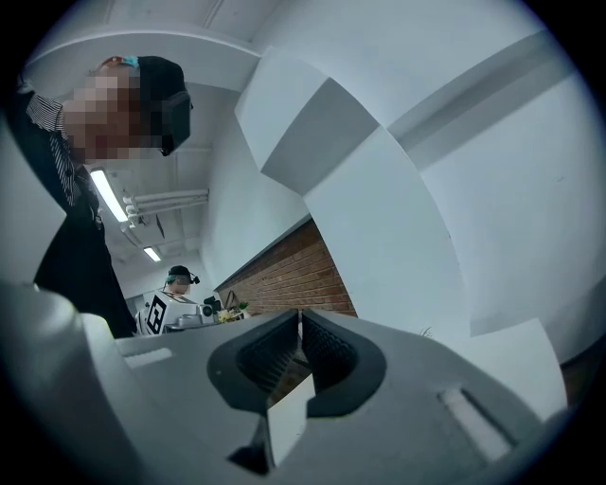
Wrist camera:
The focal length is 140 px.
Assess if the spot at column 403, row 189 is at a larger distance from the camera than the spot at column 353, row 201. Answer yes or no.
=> No.
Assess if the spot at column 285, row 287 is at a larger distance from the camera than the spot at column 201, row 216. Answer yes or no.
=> No.
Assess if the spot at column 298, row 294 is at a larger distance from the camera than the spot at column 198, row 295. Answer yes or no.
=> No.
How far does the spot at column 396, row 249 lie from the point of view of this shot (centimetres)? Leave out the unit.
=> 37.6
